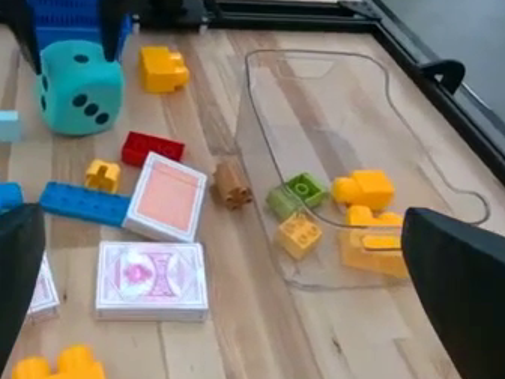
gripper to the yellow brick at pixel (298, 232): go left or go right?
Right
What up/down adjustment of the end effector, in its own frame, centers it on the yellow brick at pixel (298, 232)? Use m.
Down 0.168 metres
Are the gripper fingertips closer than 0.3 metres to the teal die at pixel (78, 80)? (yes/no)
No
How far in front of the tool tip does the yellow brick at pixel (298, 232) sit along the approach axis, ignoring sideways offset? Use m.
0.274 metres
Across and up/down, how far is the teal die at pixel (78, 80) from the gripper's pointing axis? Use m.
Left 0.118 metres and down 0.065 metres
